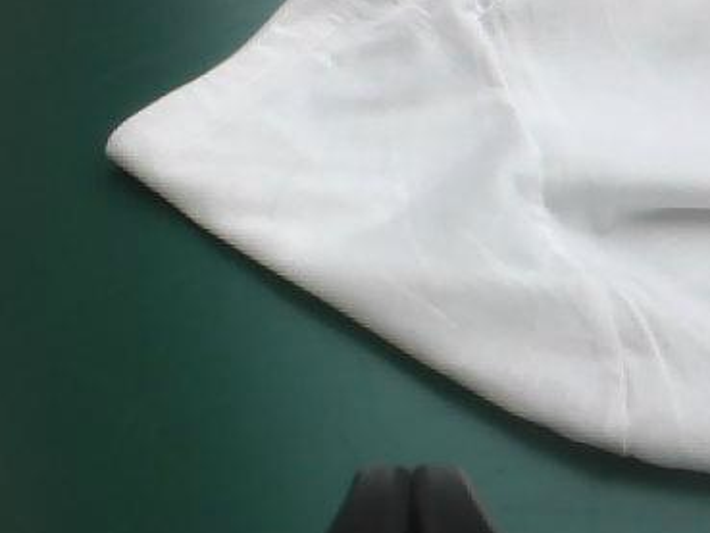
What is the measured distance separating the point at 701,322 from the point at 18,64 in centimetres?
25.3

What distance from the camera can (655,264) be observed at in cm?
28.1

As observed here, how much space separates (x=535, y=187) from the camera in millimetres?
301

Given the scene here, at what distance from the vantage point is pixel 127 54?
0.36 meters

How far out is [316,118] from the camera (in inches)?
12.62

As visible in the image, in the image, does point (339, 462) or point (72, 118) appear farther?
point (72, 118)

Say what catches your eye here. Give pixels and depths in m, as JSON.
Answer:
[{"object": "T-shirt", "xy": [684, 235], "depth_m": 0.289}]

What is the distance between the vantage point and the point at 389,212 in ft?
0.96

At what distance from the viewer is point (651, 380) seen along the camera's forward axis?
0.831ft

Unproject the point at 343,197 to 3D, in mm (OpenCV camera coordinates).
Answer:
(-4, -22, 300)

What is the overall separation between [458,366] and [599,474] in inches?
1.82

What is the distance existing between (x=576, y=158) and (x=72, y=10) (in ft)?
0.66

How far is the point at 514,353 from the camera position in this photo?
25.9cm

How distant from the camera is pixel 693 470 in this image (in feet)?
0.78

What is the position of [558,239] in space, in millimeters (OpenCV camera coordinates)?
(62, -8, 288)

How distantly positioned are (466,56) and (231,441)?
16.8cm

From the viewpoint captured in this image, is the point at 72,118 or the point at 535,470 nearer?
the point at 535,470
